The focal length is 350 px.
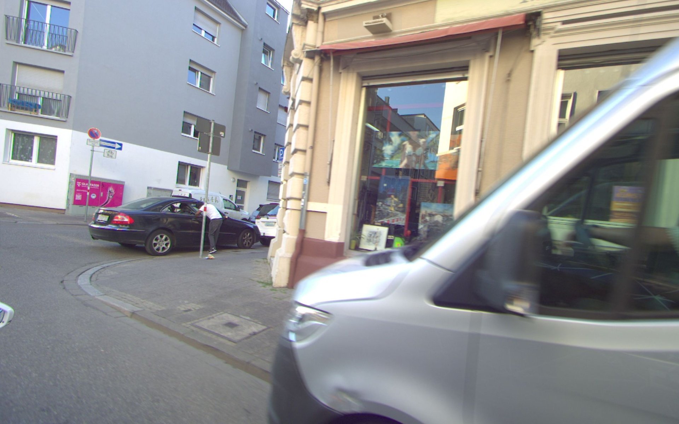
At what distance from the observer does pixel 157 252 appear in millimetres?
8434

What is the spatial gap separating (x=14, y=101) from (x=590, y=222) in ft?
63.6

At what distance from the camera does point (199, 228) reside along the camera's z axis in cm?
921

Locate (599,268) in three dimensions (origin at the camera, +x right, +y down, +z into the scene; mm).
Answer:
(842, 147, 1137)

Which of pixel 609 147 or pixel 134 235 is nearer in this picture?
pixel 609 147

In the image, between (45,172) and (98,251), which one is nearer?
(98,251)

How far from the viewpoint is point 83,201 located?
1472cm

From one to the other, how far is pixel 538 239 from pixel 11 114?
19.2 m

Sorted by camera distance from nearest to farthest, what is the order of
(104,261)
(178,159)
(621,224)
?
(621,224) < (104,261) < (178,159)

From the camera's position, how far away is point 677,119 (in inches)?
39.4

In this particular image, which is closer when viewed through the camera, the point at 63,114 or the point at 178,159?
the point at 63,114

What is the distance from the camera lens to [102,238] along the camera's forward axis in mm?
7920

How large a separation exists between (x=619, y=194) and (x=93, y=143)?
16.5 m

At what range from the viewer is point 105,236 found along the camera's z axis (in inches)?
309

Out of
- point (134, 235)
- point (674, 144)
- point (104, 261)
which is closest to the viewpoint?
point (674, 144)

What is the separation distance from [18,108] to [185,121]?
6790 millimetres

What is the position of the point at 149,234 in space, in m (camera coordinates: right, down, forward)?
(-4.50, 0.29, 8.18)

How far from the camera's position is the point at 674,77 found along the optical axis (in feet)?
3.37

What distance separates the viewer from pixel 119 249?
28.8ft

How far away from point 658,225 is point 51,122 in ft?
61.7

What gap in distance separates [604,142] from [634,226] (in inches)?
18.8

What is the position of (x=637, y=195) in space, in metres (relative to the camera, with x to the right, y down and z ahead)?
(0.93, -0.08, 1.10)

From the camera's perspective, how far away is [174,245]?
8.85 meters
